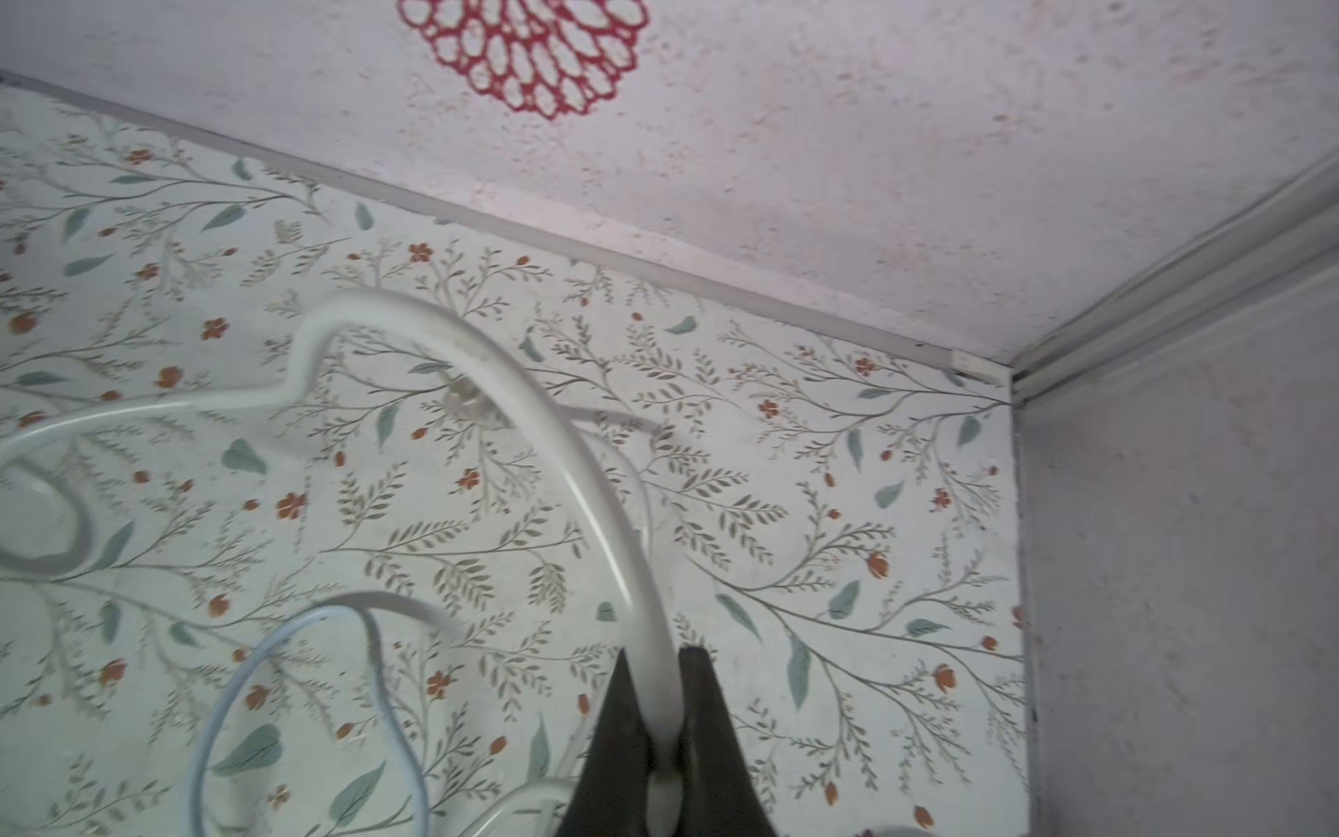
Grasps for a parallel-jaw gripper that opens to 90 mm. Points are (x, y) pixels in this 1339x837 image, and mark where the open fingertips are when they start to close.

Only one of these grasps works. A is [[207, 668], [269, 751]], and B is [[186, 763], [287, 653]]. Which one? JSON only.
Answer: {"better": "A", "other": "slips"}

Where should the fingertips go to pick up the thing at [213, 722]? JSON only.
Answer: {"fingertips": [[204, 681], [297, 672]]}

